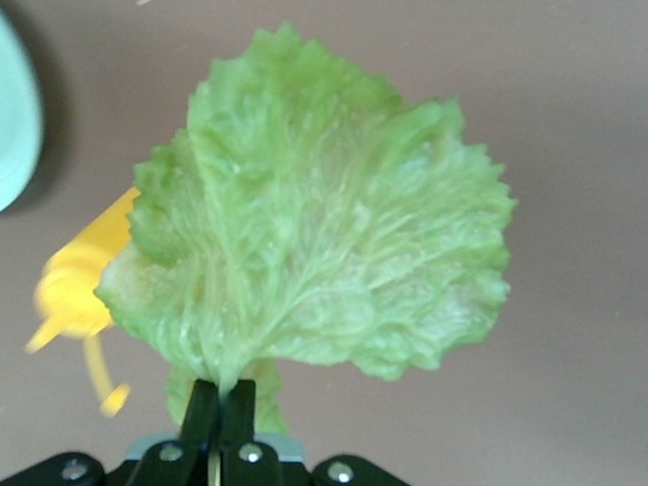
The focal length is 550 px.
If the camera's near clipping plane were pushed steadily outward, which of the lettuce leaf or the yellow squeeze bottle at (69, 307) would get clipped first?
the lettuce leaf

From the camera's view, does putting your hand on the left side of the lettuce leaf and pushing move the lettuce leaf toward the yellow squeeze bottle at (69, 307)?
no

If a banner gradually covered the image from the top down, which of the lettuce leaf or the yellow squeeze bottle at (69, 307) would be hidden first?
the lettuce leaf

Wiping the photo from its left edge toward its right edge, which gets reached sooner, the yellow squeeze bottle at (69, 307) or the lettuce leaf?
the yellow squeeze bottle

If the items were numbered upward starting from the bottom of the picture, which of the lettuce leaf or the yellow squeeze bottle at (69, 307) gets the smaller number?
the yellow squeeze bottle

